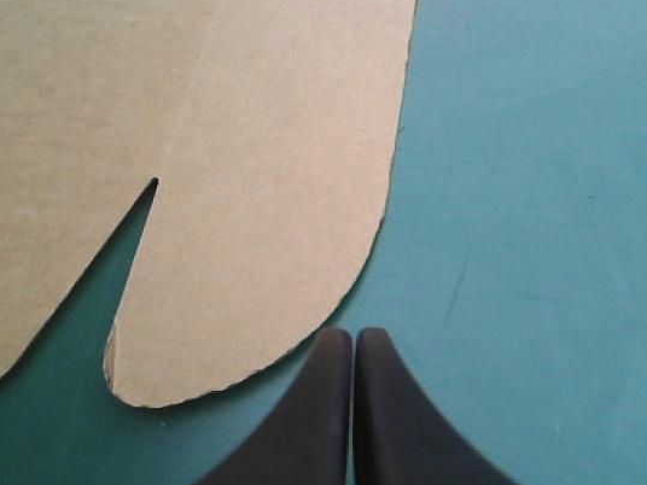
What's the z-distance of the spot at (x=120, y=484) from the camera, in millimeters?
Roughly 213 millimeters.
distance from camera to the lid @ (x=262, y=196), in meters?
I'd say 0.254 meters.
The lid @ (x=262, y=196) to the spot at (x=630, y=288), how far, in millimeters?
Looks like 154 millimeters.
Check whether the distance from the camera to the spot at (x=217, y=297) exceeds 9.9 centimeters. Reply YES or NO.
YES
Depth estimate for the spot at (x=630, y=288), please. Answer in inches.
Around 9.2 inches.
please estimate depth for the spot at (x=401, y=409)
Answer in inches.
Roughly 3.5 inches.
